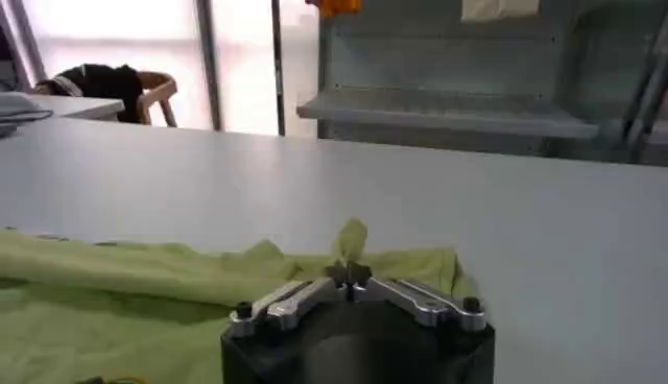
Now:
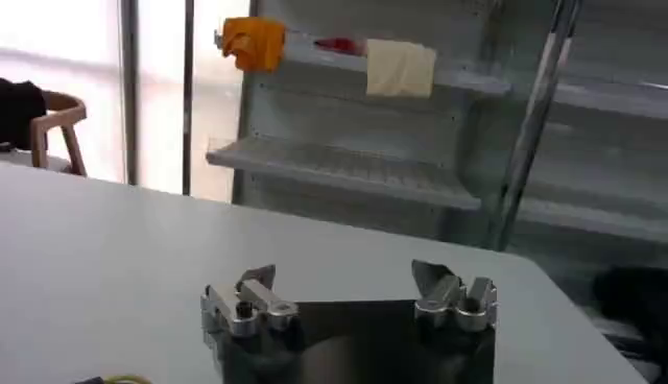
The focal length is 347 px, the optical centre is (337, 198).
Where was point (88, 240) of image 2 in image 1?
[245, 178]
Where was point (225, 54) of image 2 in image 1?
[308, 2]
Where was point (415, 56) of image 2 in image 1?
out of view
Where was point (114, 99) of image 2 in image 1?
[194, 67]
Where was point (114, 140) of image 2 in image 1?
[200, 110]
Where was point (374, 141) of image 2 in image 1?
[461, 78]
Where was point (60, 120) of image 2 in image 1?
[157, 96]
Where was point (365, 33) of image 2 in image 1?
out of view
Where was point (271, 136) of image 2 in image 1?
[351, 85]
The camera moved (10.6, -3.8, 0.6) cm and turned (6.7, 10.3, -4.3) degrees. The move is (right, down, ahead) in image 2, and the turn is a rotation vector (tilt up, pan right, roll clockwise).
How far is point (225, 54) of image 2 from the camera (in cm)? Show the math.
Same point in image 1: (308, 2)
Lens distortion: small
With the camera's turn undone = (308, 2) rotated by (-6.7, -10.3, 4.3) degrees = (260, 44)
Disparity in x = 260 - 225 = 35 px
Pixels from centre = 260 - 337 = -77 px
Depth = (focal length * move right - pixels from centre * move ahead) / disparity = (347 * 10.6 - (-77) * 0.6) / 35 = (3678.2 - (-46.2)) / 35 = 3724.4 / 35 = 106.4 cm
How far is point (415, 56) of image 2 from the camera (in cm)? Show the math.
Same point in image 1: out of view, so can't triangulate
Estimated depth ≈ 100.3 cm
